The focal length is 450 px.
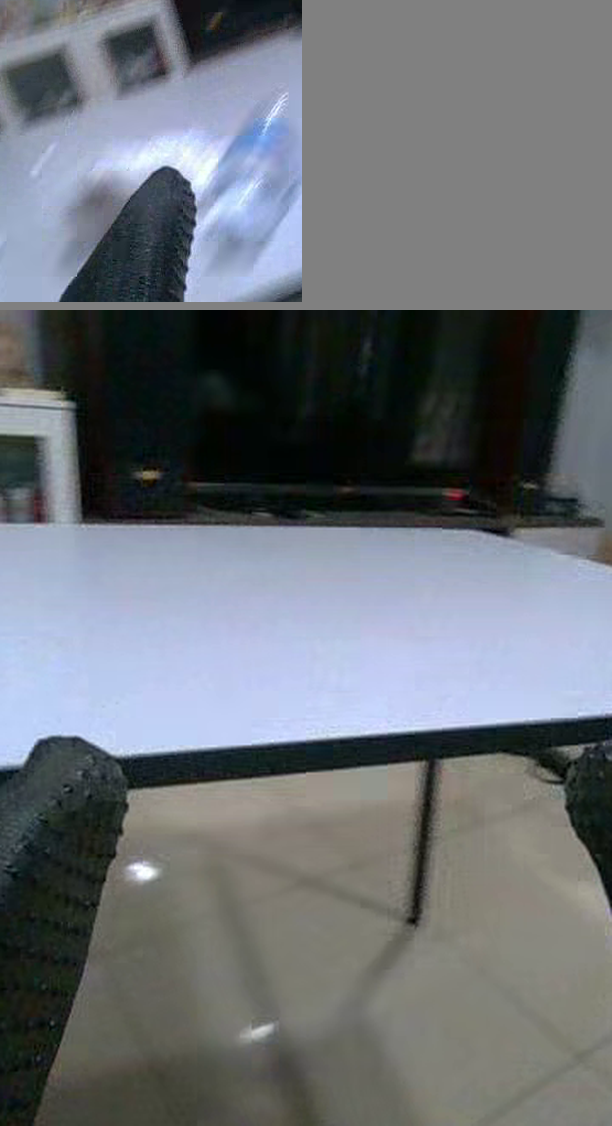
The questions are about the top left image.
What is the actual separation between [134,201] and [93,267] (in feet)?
0.06

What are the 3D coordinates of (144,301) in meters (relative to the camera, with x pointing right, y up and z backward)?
(-0.001, -0.021, -0.063)

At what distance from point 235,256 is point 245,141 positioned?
0.09 m

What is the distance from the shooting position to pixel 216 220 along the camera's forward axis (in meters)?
0.25

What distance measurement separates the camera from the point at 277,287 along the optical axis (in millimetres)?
200

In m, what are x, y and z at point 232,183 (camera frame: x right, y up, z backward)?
(0.052, -0.021, -0.278)

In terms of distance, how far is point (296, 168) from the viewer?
0.29m

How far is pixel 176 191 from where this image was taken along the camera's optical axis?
90 mm

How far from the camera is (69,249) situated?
292mm

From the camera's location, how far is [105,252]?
72 millimetres

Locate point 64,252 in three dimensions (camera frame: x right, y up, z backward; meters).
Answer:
(-0.053, -0.064, -0.290)

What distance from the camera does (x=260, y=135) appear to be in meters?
0.28

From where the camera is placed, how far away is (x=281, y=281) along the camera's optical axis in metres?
0.20

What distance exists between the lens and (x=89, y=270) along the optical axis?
2.75 inches

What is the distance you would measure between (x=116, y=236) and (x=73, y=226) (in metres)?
0.24
